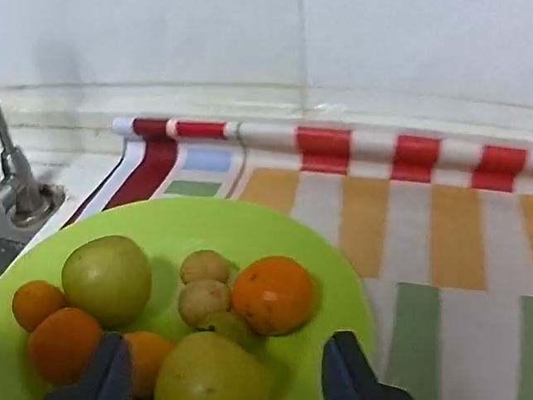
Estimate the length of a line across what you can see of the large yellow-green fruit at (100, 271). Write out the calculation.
Real size: about 4.8 cm
Edges: (73, 253), (147, 303)
Apparent size = sqrt((147 - 73)^2 + (303 - 253)^2) = 89 px
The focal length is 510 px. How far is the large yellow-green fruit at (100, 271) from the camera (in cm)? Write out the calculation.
Distance from the camera = focal length * real size / apparent size = 510 * 4.8 / 89 = 27.5 cm
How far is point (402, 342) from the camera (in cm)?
25.5
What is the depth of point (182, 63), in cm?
40.2
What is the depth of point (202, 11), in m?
0.37
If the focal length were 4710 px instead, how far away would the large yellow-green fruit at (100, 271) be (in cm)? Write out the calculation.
Distance from the camera = focal length * real size / apparent size = 4710 * 4.8 / 89 = 254.0 cm
